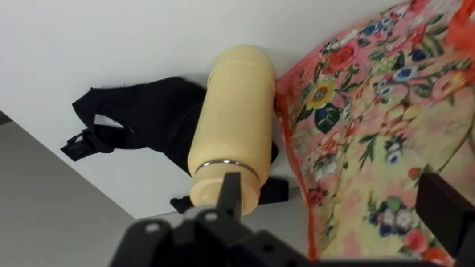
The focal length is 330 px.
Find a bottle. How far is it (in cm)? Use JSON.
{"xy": [233, 133], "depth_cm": 34.0}
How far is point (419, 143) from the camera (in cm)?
24.1
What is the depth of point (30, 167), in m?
1.27
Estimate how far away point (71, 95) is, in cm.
53.5
